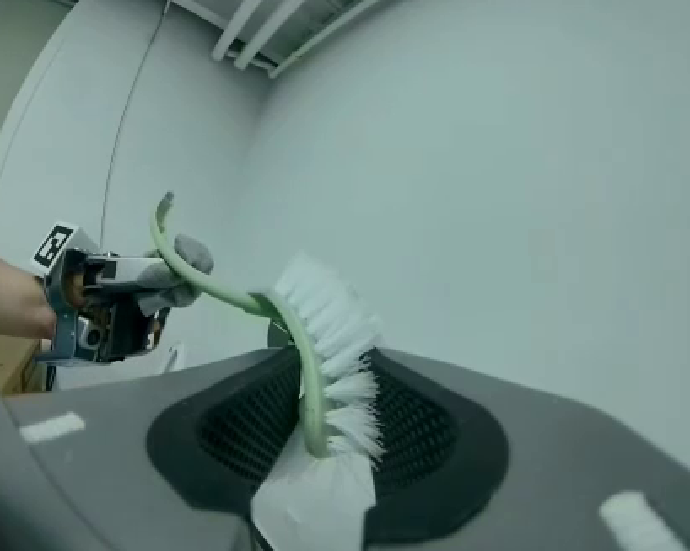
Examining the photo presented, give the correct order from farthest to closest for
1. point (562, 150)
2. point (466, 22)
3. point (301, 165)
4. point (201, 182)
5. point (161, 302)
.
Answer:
point (201, 182) → point (301, 165) → point (466, 22) → point (562, 150) → point (161, 302)

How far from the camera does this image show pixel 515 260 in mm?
439

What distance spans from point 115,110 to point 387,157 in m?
1.590

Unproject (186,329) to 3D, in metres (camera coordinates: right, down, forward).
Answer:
(-0.991, 0.374, 1.481)

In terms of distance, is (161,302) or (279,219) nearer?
(161,302)

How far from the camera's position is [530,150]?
418 mm

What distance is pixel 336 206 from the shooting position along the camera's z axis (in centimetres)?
81.7

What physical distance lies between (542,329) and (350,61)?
48.08 inches

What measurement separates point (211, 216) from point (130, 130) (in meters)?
0.729

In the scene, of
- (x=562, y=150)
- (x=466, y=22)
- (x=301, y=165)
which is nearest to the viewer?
(x=562, y=150)

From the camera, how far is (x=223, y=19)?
41.63 inches

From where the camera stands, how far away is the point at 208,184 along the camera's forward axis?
140.9 cm

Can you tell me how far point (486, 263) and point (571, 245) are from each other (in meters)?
0.162

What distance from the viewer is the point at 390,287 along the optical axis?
63.6 cm

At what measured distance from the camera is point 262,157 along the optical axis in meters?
1.325

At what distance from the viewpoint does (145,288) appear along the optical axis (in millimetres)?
212

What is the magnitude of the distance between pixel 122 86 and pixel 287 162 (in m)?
1.193

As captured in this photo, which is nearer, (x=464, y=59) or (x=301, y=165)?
(x=464, y=59)

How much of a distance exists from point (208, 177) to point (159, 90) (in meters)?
0.657

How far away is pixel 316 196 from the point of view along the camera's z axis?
35.62 inches

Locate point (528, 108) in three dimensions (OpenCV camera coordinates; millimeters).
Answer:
(414, -346, 412)

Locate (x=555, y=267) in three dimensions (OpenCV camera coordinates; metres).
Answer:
(0.375, 0.001, 0.387)

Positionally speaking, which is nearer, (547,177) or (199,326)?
(547,177)
